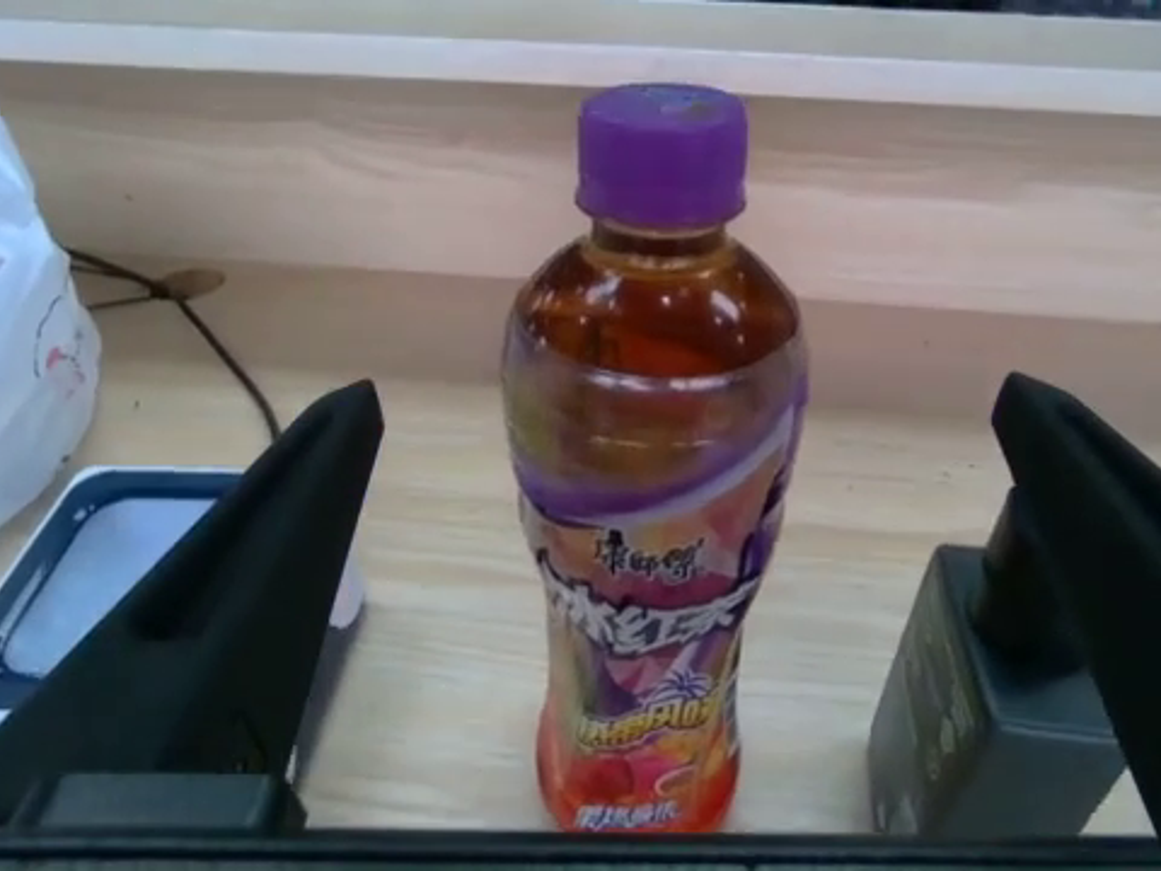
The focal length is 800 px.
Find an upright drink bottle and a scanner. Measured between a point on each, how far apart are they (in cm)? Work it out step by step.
Upright drink bottle: pixel (649, 557), depth ≈ 15.5 cm
Scanner: pixel (81, 569), depth ≈ 26.4 cm
Difference across the image ≈ 19.0 cm
Depth difference = 26.4 - 15.5 = 10.9 cm
Distance = √(difference across the image² + depth difference²) = √(19.0² + 10.9²) = 21.9 cm
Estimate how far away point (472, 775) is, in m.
0.280
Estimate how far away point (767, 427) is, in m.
0.143
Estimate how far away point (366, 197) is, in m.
0.546
